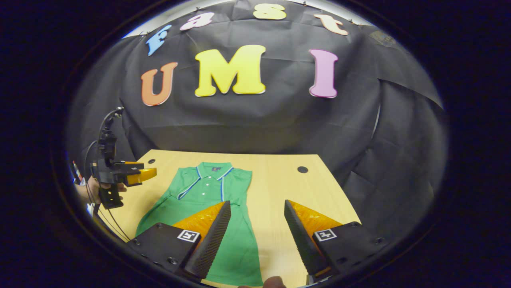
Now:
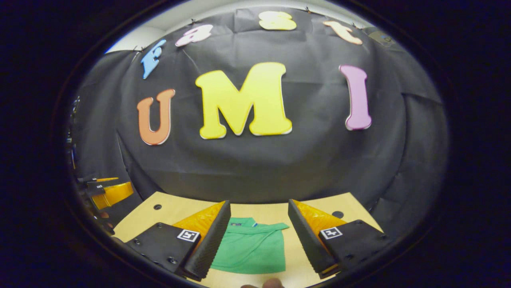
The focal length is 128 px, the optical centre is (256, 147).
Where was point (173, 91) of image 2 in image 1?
[176, 63]
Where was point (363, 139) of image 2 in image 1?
[329, 108]
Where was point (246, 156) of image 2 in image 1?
[228, 110]
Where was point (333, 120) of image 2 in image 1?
[299, 87]
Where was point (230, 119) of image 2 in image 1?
[219, 82]
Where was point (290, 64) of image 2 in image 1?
[271, 46]
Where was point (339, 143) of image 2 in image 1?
[305, 105]
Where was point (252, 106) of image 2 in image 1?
[236, 74]
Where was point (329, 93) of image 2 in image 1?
[298, 68]
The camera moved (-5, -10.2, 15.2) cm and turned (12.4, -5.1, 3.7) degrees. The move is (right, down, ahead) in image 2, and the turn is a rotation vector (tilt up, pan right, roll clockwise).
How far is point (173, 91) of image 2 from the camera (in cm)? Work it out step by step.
In image 1: (176, 63)
Lens distortion: too large to triangulate
Depth by eye ≈ 46.2 cm
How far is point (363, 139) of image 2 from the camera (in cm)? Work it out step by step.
In image 1: (329, 108)
Lens distortion: too large to triangulate
Depth by eye ≈ 40.0 cm
